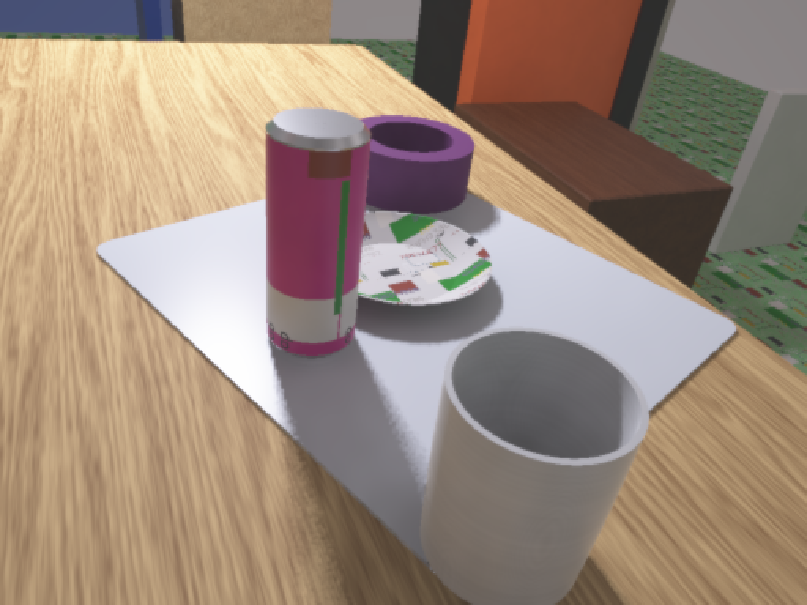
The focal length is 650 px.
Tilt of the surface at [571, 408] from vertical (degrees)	1 degree
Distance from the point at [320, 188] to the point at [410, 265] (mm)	171 millimeters
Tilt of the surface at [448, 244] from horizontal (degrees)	32 degrees
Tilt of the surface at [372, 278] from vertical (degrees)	90 degrees
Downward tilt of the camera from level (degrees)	33 degrees
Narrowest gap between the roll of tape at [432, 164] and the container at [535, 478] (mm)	286 millimeters
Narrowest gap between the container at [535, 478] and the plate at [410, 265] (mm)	125 millimeters
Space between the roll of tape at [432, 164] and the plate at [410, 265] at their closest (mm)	34 millimeters
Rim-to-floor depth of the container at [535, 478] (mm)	84 millimeters
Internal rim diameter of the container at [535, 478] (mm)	71 millimeters
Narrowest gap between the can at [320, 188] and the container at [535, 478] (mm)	106 millimeters
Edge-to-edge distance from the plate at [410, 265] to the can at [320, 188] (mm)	7 millimeters
